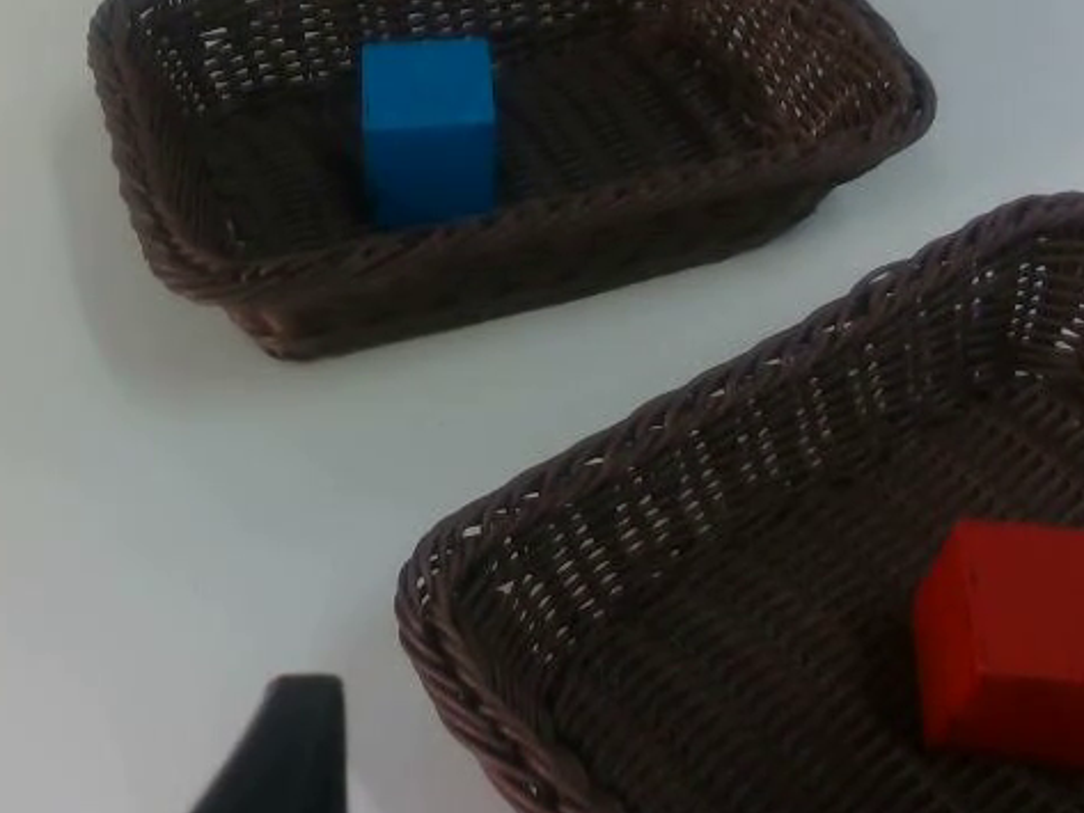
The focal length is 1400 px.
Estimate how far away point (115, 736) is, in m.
0.436
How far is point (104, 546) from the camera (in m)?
0.482
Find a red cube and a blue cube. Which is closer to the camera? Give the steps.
Red cube: at (1011, 637), depth ~ 37.5 cm
Blue cube: at (429, 129), depth ~ 51.5 cm
Compare the depths: 37.5 < 51.5
Closer: red cube
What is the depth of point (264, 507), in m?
0.490
